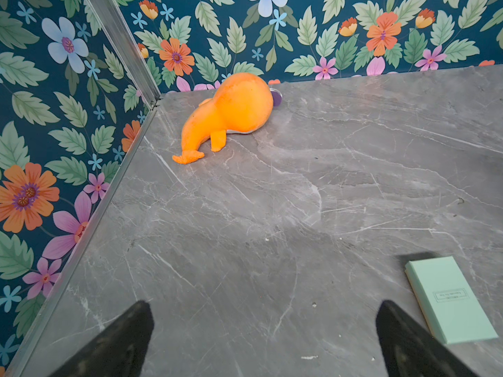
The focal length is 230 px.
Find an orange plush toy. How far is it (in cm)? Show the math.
Pixel: (236, 112)
Edge pixels: (179, 163), (265, 82)
Span in pixels = sqrt((265 - 179)^2 + (163 - 82)^2) = 118 px
Physical span ≈ 21.7 cm
Distance = focal length * physical span / span in pixels = 230 * 21.7 / 118 = 42.3 cm
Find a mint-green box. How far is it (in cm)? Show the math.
Pixel: (457, 321)
Edge pixels: (424, 316), (471, 289)
Span in pixels = sqrt((471 - 424)^2 + (316 - 289)^2) = 54 px
Physical span ≈ 5.7 cm
Distance = focal length * physical span / span in pixels = 230 * 5.7 / 54 = 24.3 cm
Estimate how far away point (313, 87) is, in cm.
55.6
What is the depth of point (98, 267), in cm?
35.4
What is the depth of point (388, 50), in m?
0.524
